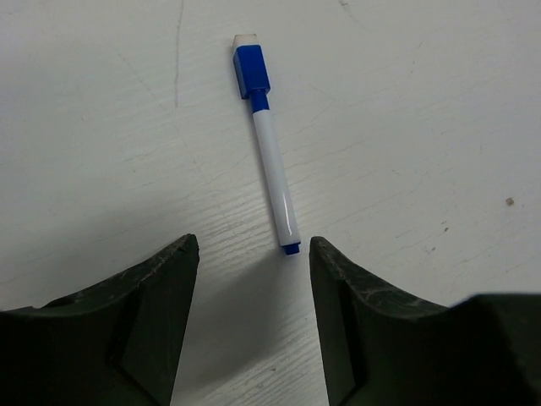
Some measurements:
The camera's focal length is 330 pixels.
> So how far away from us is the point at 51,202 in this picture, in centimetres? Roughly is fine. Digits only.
14
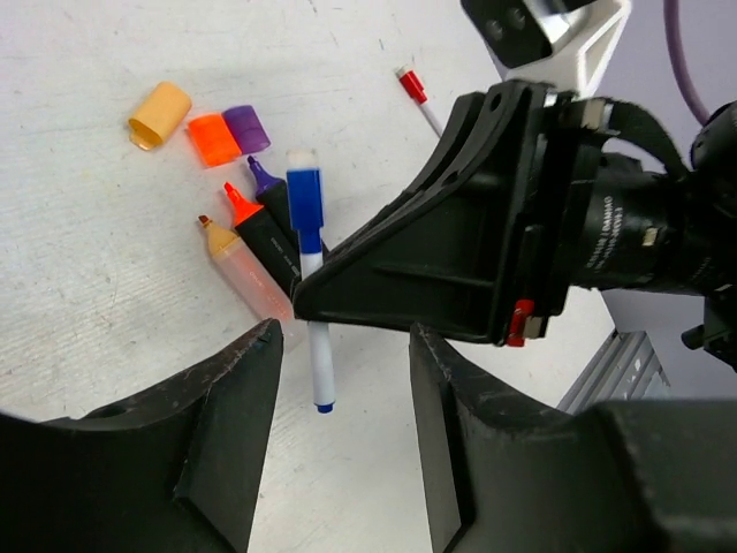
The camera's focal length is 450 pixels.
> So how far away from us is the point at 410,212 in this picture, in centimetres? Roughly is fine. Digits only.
17
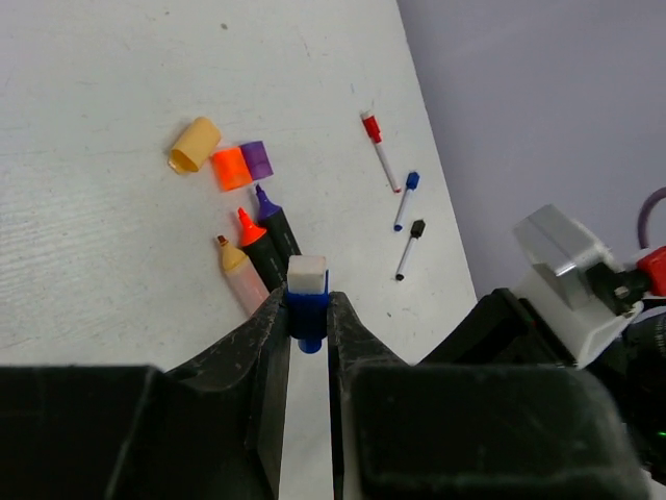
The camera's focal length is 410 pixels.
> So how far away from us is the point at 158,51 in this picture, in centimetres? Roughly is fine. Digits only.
30
